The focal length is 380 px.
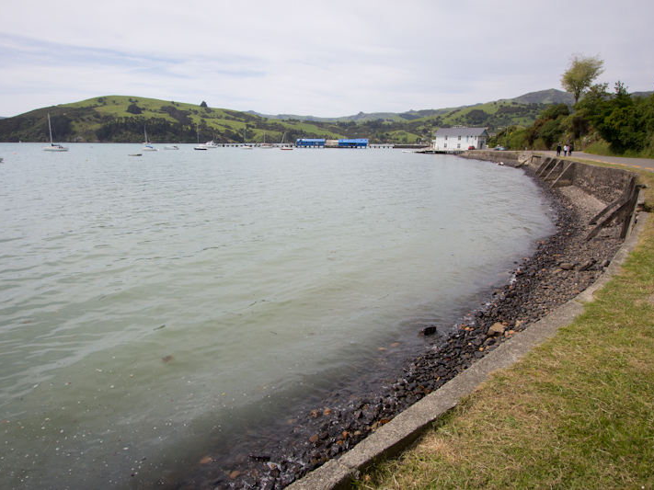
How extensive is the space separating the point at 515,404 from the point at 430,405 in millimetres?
927

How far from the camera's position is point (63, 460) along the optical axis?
5132 mm

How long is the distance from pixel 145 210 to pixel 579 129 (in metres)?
65.5

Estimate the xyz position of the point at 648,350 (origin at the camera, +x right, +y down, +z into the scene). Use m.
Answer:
(4.25, 1.40, 5.12)

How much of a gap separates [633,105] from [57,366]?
168 ft

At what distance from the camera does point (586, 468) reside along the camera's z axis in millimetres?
3373

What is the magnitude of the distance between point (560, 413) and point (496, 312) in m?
5.43

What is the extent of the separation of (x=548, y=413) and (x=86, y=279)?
12575 mm

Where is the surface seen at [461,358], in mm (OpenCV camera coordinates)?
(2492, 2124, 7143)

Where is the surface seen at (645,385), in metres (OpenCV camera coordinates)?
(3.62, 1.60, 4.41)

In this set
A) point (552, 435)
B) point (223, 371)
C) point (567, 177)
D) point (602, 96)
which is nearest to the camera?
point (552, 435)

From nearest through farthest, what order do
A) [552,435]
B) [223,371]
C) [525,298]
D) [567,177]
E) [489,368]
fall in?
[552,435], [489,368], [223,371], [525,298], [567,177]

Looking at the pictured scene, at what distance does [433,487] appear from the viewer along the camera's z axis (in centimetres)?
338

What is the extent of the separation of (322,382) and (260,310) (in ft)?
11.9

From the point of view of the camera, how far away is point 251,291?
442 inches

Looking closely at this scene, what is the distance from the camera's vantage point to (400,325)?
9.09 metres

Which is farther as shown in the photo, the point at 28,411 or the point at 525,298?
the point at 525,298

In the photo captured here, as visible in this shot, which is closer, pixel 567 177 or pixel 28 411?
pixel 28 411

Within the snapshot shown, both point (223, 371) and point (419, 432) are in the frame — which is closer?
point (419, 432)

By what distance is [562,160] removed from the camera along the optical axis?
135ft

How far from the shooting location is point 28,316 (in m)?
9.31

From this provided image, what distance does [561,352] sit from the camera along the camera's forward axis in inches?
210

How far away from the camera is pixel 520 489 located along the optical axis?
3.27 metres
